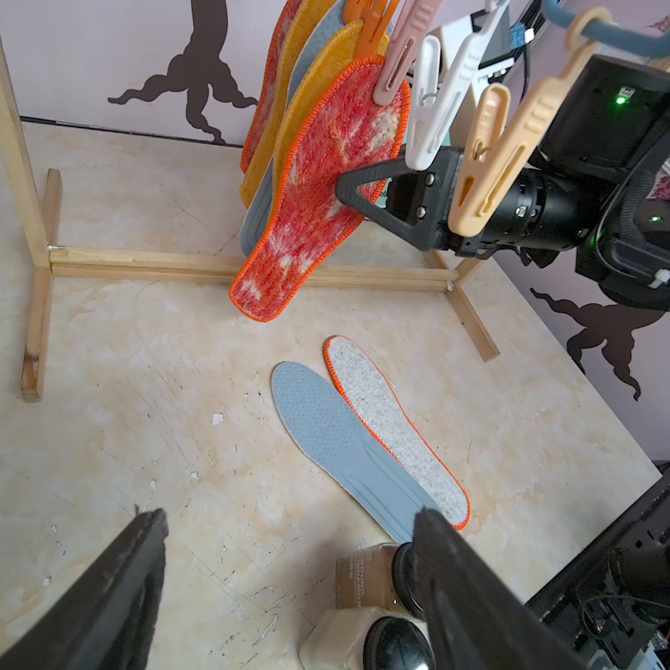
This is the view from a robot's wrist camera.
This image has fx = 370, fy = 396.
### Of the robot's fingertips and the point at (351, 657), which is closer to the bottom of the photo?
The point at (351, 657) is nearer the bottom of the photo than the robot's fingertips.

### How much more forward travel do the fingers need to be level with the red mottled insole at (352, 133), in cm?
Roughly 22.3 cm ahead of the tips.

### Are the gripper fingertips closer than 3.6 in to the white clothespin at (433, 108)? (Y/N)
N.

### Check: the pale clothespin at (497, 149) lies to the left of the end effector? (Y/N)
N.

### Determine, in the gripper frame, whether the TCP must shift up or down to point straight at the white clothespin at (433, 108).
Shift up.

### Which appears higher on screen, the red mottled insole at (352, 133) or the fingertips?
The red mottled insole at (352, 133) is higher in the photo.

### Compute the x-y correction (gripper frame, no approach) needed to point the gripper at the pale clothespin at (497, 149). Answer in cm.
Go 12.3 cm right and 7.3 cm up.

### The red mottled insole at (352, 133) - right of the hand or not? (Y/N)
Y.

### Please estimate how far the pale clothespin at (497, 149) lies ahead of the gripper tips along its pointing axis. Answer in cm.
17.2 cm forward.

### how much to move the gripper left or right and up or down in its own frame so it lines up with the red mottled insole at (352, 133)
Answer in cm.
You'd move 4.7 cm right and 7.9 cm up.

